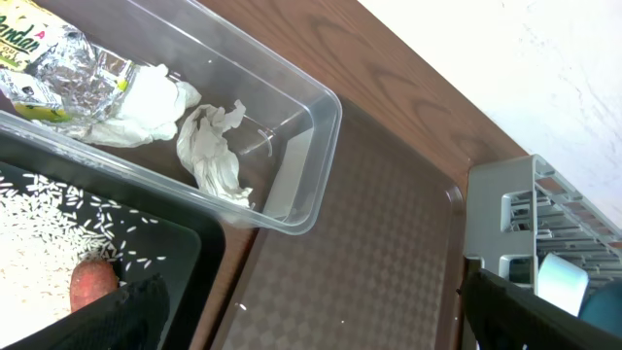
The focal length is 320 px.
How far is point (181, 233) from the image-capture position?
27.4 cm

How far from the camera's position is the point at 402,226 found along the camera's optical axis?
0.424 metres

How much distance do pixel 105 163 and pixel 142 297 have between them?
12.5 centimetres

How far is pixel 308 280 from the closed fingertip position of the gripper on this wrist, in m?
0.248

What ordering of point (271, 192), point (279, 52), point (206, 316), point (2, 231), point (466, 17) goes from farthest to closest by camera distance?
point (466, 17)
point (279, 52)
point (271, 192)
point (206, 316)
point (2, 231)

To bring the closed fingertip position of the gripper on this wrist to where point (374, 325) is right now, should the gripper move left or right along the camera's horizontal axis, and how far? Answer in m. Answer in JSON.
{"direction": "right", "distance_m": 0.072}

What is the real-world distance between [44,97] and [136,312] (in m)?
0.180

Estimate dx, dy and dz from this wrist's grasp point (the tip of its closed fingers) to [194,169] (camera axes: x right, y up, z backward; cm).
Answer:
(-10.0, 3.9, -17.4)

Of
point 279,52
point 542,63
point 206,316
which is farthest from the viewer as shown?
point 542,63

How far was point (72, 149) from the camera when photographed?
0.167 meters

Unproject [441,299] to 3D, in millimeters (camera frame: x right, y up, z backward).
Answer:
(176, -171, -431)

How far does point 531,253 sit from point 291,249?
315 millimetres

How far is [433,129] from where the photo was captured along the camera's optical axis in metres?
0.513

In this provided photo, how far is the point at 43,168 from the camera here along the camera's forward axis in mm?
228

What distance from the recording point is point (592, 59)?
46.4 cm

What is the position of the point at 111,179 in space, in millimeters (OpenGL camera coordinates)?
(-152, -3, -236)

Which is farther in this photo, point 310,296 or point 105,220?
point 310,296

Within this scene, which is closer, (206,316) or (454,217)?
(206,316)

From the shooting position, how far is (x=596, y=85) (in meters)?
0.496

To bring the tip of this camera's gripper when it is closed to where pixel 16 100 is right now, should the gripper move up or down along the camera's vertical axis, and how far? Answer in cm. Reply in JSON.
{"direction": "up", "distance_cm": 7.7}

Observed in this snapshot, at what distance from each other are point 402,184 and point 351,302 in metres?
0.179

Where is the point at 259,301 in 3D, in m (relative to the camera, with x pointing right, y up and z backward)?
(-0.052, -0.120, -0.298)

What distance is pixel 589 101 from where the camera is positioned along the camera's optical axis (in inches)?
20.69

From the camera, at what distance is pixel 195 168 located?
0.269 m

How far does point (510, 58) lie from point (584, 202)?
274 mm

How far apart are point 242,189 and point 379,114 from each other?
23.7 cm

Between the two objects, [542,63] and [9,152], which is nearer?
[9,152]
